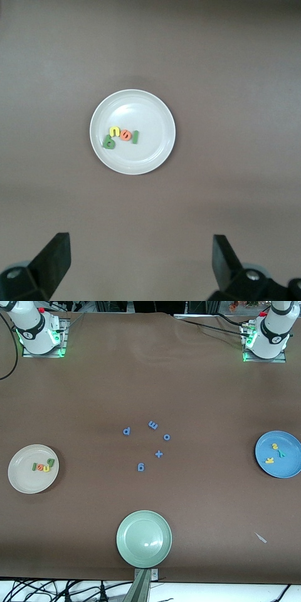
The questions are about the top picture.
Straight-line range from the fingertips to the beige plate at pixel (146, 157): 17 inches.
